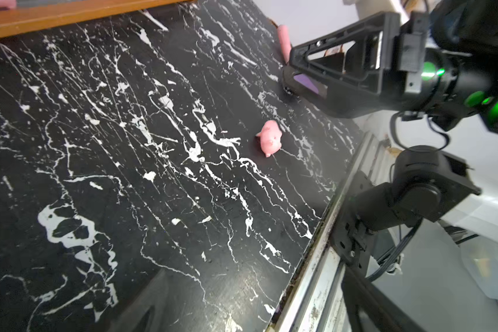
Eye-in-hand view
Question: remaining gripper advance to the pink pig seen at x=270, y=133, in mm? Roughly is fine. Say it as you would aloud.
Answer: Two hundred fourteen millimetres.

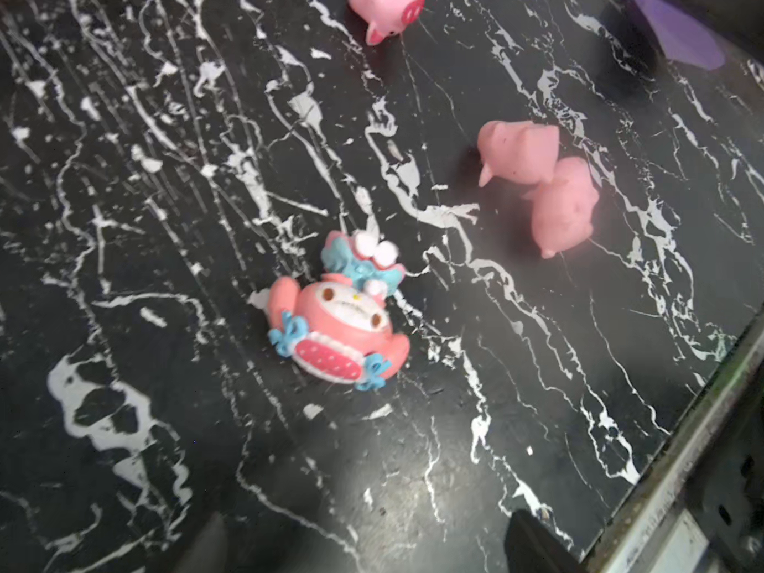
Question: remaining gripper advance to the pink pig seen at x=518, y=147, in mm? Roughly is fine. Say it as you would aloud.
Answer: One hundred forty-three millimetres.

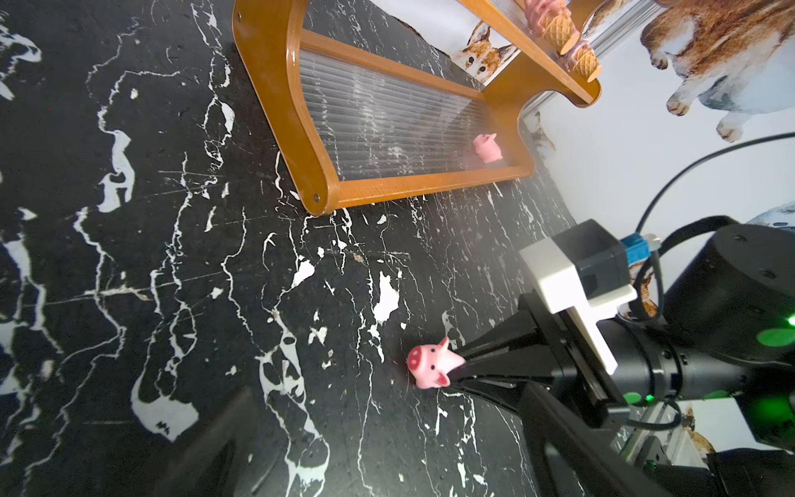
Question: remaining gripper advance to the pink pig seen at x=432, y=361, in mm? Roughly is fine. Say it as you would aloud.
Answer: Eighty-one millimetres.

